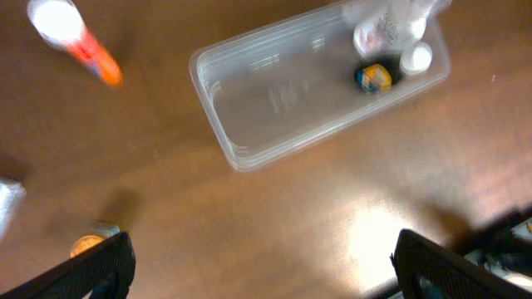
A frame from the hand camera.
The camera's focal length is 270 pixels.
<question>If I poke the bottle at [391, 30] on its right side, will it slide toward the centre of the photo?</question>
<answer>Yes.</answer>
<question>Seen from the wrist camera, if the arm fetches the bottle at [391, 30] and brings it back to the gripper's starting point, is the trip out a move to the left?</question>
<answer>No.</answer>
